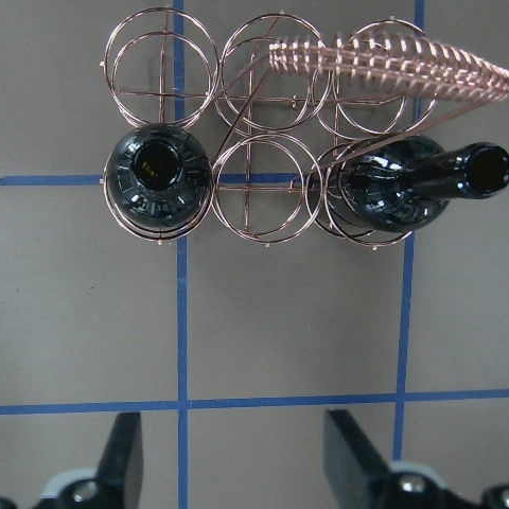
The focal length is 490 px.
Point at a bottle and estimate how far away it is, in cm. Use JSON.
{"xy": [401, 185], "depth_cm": 31.9}
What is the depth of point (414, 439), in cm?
54.8
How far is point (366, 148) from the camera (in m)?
0.336
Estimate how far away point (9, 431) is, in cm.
52.1
